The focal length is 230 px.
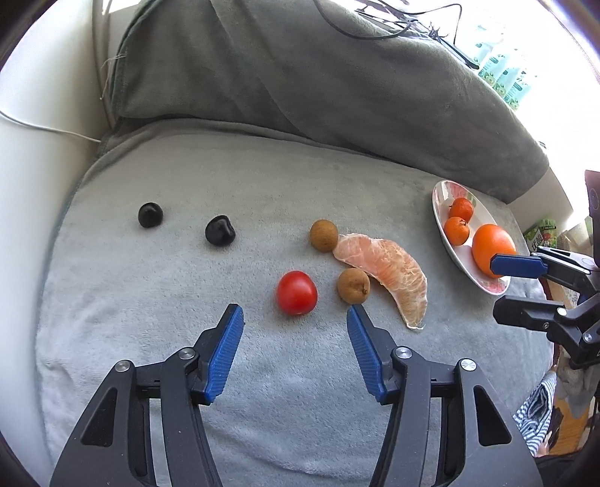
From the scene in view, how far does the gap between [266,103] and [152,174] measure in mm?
143

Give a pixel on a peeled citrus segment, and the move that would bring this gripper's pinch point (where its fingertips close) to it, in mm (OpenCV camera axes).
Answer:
[386, 270], offset (74, -17, 47)

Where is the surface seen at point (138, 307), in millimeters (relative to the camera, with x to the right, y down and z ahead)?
(-113, 43, 133)

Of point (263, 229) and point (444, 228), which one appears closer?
point (263, 229)

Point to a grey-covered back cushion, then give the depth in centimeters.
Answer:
[300, 75], 18.2 centimeters

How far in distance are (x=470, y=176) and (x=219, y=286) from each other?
440mm

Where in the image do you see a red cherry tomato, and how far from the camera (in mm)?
[296,292], 148 mm

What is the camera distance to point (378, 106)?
211 millimetres

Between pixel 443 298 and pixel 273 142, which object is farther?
pixel 273 142

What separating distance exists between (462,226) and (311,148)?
20.4 centimetres

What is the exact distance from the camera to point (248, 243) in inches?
7.06

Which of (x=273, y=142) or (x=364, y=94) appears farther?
(x=273, y=142)

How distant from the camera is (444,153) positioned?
0.277 meters

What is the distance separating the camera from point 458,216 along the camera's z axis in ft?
0.785

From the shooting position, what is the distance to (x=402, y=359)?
70mm

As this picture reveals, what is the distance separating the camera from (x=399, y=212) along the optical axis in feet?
0.787

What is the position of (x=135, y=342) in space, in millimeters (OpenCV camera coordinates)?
(-111, 65, 120)

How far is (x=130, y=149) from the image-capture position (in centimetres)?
19.6

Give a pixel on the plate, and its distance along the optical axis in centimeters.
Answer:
[438,202], 24.3 centimeters

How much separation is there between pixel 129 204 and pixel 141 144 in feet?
0.308

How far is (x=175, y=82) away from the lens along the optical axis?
0.169 meters
